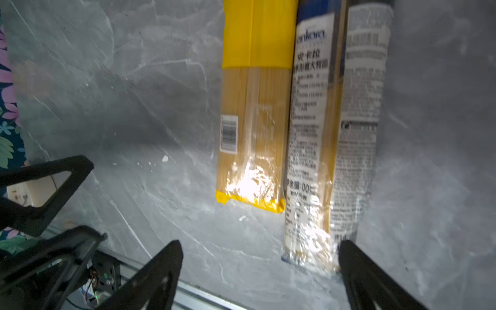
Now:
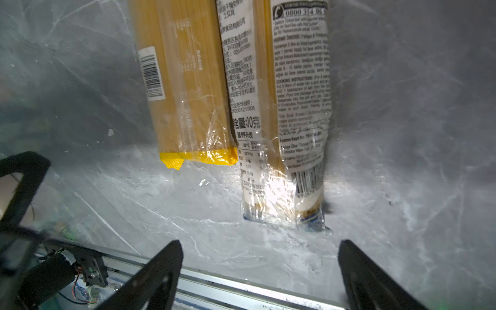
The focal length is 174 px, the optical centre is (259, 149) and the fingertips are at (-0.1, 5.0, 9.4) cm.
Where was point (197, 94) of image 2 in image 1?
[264, 156]
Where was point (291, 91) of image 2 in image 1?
[345, 177]
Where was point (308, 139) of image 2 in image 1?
[352, 212]
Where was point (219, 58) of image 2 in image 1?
[285, 133]
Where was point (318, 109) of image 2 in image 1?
[363, 192]
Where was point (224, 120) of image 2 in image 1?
[280, 178]
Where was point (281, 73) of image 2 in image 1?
[341, 164]
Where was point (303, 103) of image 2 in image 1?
[353, 187]
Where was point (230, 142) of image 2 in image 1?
[280, 195]
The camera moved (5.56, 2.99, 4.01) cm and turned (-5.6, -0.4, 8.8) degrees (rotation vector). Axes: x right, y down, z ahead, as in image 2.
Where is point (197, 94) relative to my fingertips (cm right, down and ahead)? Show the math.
In image 1: (264, 156)
Lens distortion: small
With the camera's turn undone = (264, 156) rotated by (5.6, 0.4, -8.8) degrees = (265, 138)
Shift in x = 265 - 197 = 68 px
Pixels from centre = 265 - 259 = 6 px
Depth = (focal length * move right - pixels from centre * move ahead) / shift = (174 * 5.56 - 6 * 4.01) / 68 = (967.44 - 24.06) / 68 = 943.38 / 68 = 13.9 cm
Right of the camera ≈ -4.9 cm
Down from the camera ≈ -4.2 cm
From the fingertips = (right, down, depth) - fingertips = (-4.9, -4.2, 13.9) - (-0.1, 5.0, 9.4) = (-4.8, -9.2, 4.5) cm
Between the fingers? no
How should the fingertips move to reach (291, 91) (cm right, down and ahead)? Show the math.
In image 1: (345, 177)
Lens distortion: small
With the camera's turn undone = (345, 177) rotated by (5.6, 0.4, -8.8) degrees = (348, 146)
Shift in x = 348 - 291 = 57 px
Pixels from centre = 348 - 259 = 89 px
Depth = (focal length * move right - pixels from centre * move ahead) / shift = (174 * 5.56 - 89 * 4.01) / 57 = (967.44 - 356.89) / 57 = 610.55 / 57 = 10.7 cm
Right of the camera ≈ 1.9 cm
Down from the camera ≈ -3.3 cm
From the fingertips = (right, down, depth) - fingertips = (1.9, -3.3, 10.7) - (-0.1, 5.0, 9.4) = (2.0, -8.3, 1.3) cm
Between the fingers? no
